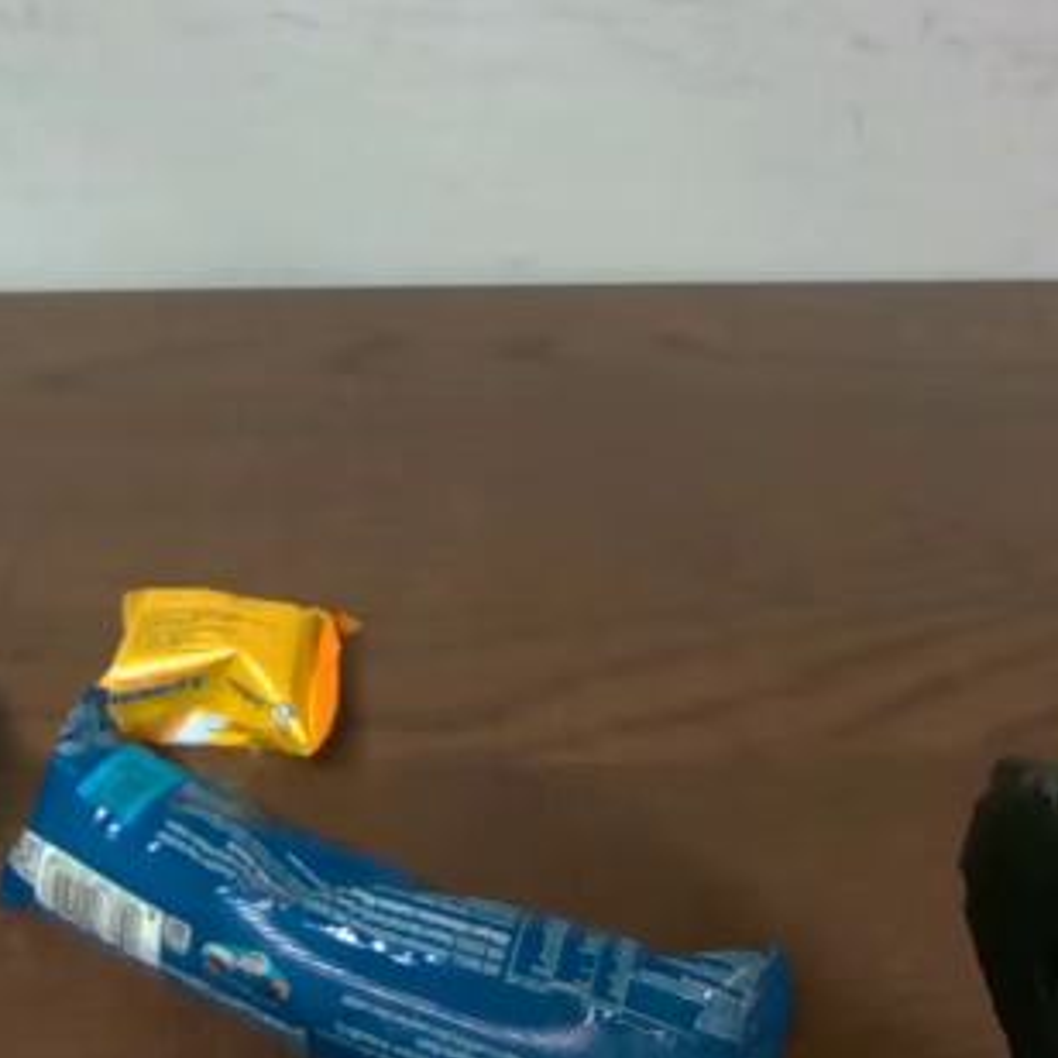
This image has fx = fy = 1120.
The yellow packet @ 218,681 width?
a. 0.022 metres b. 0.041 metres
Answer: b.
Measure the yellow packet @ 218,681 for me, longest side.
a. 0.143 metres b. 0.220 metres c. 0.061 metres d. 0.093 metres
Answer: c.
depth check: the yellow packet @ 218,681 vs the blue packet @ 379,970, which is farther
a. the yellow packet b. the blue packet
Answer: a.
